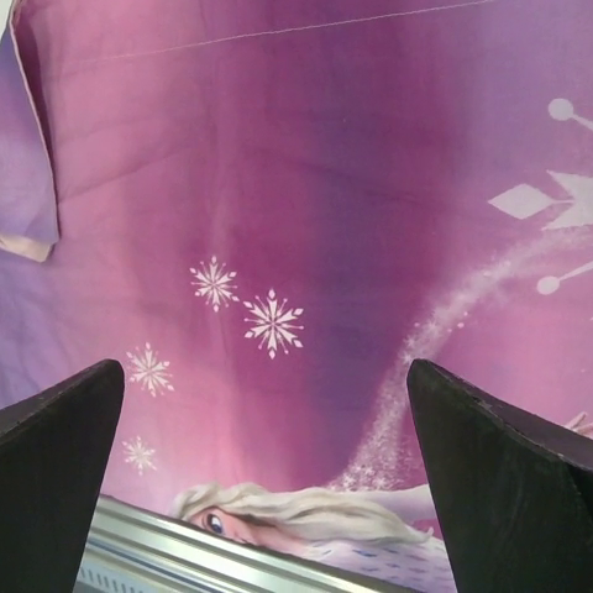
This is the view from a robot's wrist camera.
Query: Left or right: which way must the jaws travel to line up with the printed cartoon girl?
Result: right
